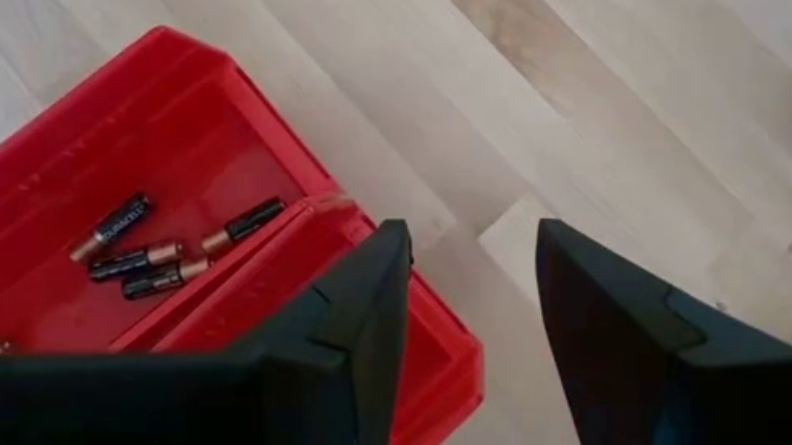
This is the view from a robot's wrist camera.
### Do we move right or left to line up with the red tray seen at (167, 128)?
I'd say left.

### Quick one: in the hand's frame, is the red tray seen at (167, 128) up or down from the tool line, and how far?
Move the gripper 1.2 in down.

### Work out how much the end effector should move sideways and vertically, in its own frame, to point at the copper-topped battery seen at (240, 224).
Move 4.7 in left and 3.4 in down.

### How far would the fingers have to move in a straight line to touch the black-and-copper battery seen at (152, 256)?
roughly 9.8 in

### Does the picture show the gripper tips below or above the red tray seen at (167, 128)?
In the picture, the gripper tips are below the red tray seen at (167, 128).

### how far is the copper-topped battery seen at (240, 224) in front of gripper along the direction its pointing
About 6.7 in along the axis.

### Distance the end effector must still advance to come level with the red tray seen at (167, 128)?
6.8 in in the pointing direction.

